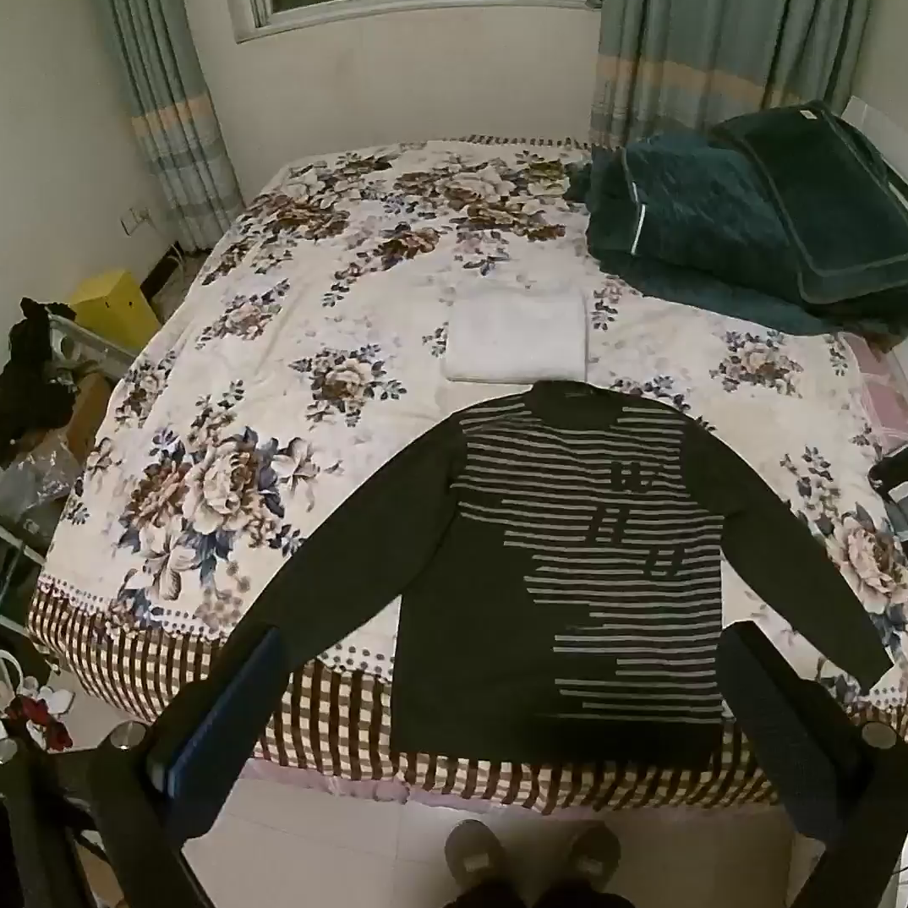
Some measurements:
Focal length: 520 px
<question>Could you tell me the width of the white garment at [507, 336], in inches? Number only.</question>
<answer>10.1</answer>
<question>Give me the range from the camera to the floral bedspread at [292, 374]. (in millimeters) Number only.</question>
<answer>953</answer>
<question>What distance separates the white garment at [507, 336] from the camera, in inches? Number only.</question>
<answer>37.0</answer>
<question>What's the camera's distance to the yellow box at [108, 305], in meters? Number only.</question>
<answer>1.385</answer>
